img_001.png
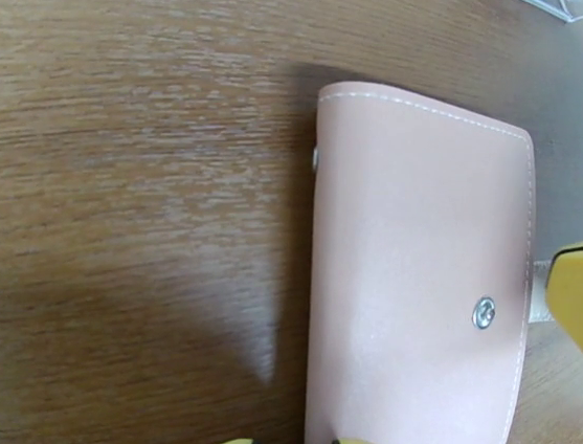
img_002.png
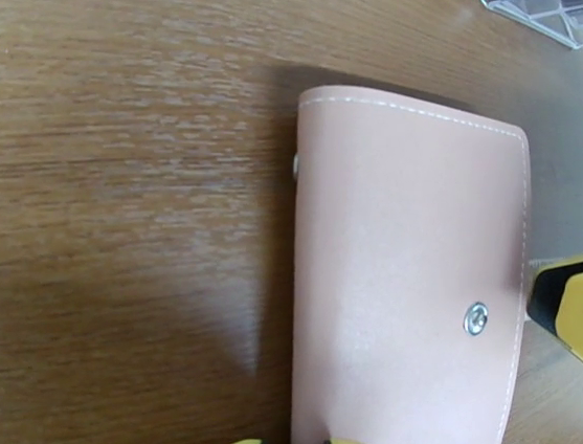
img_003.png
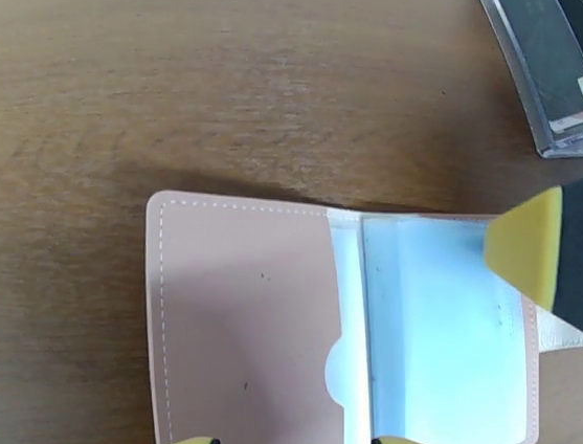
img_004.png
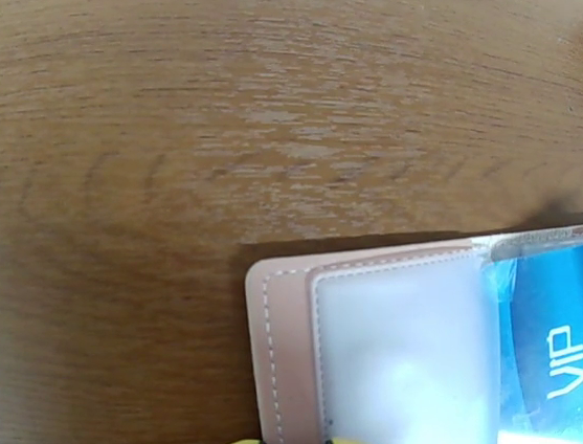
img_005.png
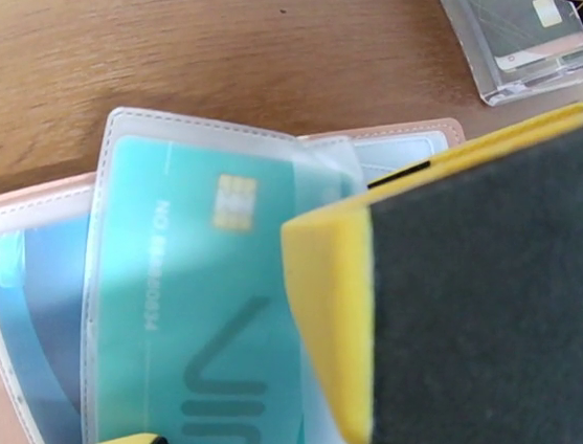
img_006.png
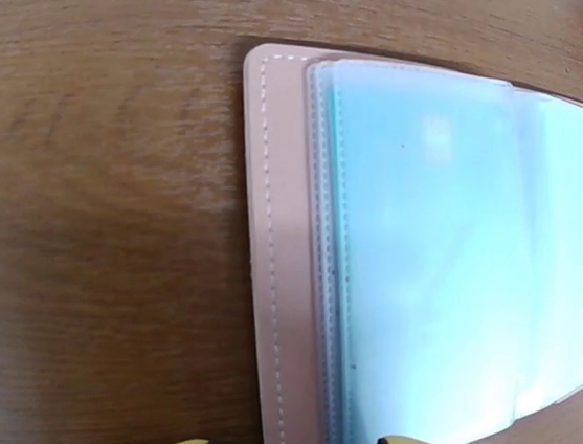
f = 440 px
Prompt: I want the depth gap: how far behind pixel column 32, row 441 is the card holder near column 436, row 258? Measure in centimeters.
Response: That's about 2.5 cm.

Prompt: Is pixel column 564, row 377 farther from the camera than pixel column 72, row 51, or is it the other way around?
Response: I think pixel column 564, row 377.

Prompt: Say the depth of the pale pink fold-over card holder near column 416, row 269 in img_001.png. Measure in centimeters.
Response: Somewhere near 9.3 cm.

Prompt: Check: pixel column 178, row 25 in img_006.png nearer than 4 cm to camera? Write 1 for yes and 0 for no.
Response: 0

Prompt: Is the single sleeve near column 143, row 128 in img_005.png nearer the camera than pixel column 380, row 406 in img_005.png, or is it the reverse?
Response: It looks like pixel column 380, row 406 in img_005.png is nearer.

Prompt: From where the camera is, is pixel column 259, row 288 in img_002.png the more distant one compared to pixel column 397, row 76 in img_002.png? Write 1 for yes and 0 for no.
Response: 0

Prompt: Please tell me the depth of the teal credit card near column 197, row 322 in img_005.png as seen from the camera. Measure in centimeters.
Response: 9.4 cm.

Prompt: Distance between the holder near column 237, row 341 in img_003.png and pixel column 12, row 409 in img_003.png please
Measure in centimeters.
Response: Around 8.2 cm, point to point.

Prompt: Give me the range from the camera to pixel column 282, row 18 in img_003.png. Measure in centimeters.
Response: 16.2 cm.

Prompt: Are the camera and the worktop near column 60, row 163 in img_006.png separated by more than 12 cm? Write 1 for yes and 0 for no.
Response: 0

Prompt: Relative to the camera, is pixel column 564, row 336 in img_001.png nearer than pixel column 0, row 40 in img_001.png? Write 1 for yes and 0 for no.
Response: 0

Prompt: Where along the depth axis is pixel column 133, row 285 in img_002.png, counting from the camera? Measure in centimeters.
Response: I'd say 8.1 cm.

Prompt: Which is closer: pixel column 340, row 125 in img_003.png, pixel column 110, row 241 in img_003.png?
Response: Pixel column 110, row 241 in img_003.png is closer to the camera.

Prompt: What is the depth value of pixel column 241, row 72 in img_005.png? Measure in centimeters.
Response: Pixel column 241, row 72 in img_005.png sits about 10.8 cm away.

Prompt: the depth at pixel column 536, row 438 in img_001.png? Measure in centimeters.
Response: Depth: 14.1 cm.

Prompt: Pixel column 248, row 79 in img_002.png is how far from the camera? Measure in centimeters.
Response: 9.5 cm from the camera.

